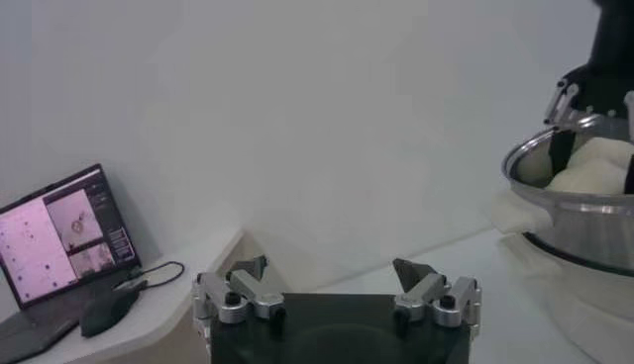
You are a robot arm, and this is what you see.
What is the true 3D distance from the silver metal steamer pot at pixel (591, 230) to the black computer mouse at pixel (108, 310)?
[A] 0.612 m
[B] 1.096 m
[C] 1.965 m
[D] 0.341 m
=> [A] 0.612 m
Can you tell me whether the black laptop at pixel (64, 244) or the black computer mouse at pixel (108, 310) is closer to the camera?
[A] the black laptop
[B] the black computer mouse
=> [B] the black computer mouse
